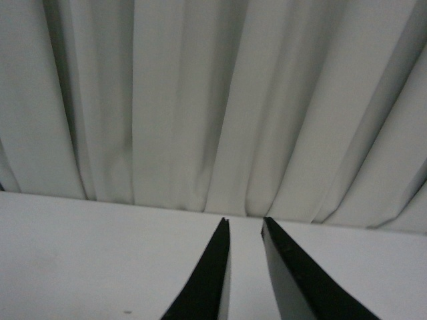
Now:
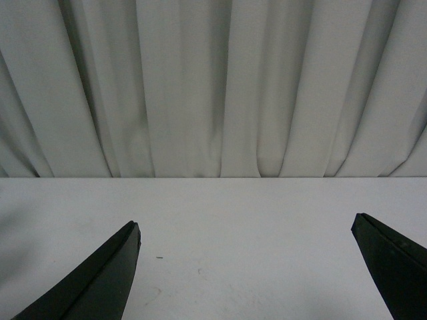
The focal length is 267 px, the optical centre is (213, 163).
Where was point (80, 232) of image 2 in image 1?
[40, 268]
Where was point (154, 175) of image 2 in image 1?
[133, 202]
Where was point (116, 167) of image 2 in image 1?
[92, 189]
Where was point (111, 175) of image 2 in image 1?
[86, 197]
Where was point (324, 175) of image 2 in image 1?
[312, 221]
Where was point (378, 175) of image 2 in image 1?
[366, 227]
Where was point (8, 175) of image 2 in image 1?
out of view
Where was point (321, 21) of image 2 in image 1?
[333, 75]
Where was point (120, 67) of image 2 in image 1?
[107, 91]
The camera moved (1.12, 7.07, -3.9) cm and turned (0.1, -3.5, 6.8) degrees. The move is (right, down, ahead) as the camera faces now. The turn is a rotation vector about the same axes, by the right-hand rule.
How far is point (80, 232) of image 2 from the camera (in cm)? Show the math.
Same point in image 1: (40, 268)
Lens distortion: small
Without the rotation = (40, 268) rotated by (-0.1, 3.5, -6.8) degrees = (75, 283)
Parallax in y = 283 - 232 = 51 px
Pixels from centre = 283 - 163 = 120 px
Depth = (focal length × move down - pixels from centre × move ahead) / parallax = (267 × 7.07 - 120 × (-3.9)) / 51 = (1887.69 - (-468)) / 51 = 2355.69 / 51 = 46.2 cm
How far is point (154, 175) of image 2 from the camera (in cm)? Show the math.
Same point in image 1: (133, 202)
Lens distortion: small
Without the rotation = (133, 202) rotated by (-0.1, 3.5, -6.8) degrees = (156, 210)
Parallax in y = 210 - 175 = 35 px
Pixels from centre = 210 - 163 = 47 px
Depth = (focal length × move down - pixels from centre × move ahead) / parallax = (267 × 7.07 - 47 × (-3.9)) / 35 = (1887.69 - (-183.3)) / 35 = 2070.99 / 35 = 59.2 cm
